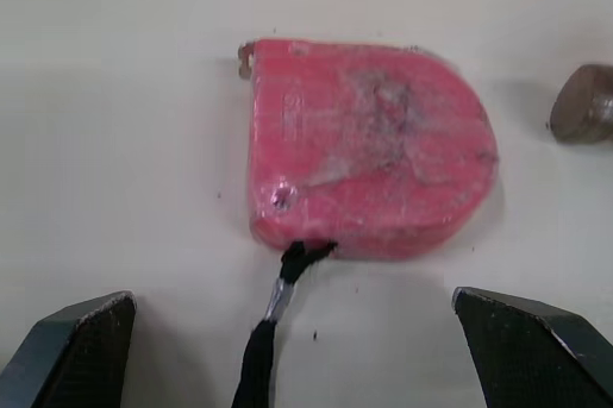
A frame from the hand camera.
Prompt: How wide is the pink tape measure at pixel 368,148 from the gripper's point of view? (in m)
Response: 0.057 meters

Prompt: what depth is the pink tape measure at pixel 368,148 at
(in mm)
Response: 104 millimeters

